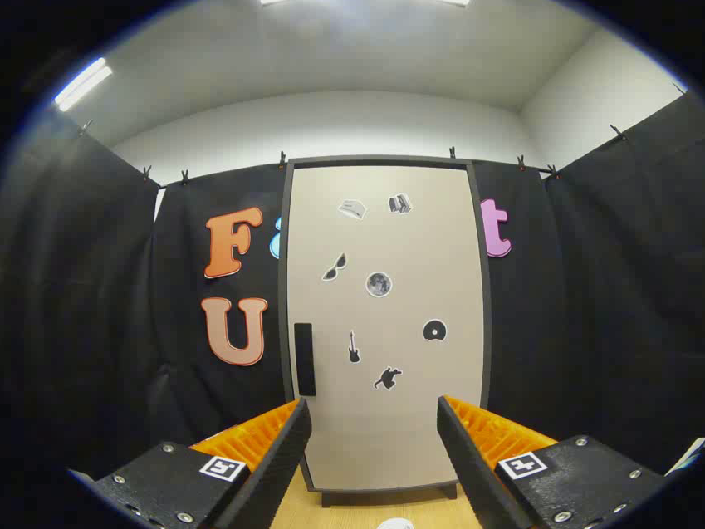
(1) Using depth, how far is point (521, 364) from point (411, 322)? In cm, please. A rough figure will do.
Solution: 88 cm
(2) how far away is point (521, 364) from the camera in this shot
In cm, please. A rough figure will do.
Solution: 96 cm
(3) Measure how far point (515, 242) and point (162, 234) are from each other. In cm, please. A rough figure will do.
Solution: 161 cm
